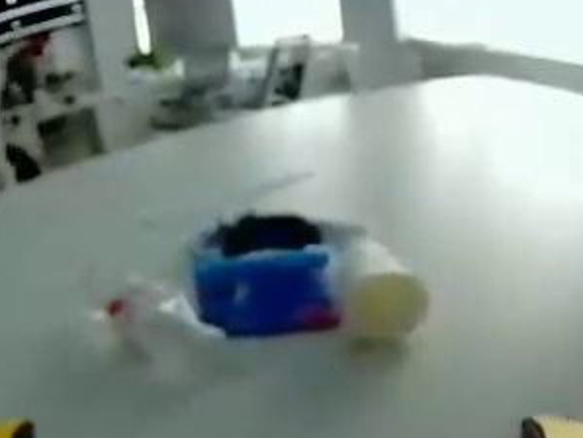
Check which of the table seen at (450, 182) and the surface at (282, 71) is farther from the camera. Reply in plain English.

Probably the surface at (282, 71).

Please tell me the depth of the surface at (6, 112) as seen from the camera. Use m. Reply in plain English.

Estimated at 2.53m.

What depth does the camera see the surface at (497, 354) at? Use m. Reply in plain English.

0.30m, roughly.

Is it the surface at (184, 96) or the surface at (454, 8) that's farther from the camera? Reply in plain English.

That's the surface at (184, 96).

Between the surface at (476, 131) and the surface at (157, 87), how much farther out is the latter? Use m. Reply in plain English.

2.14m behind.

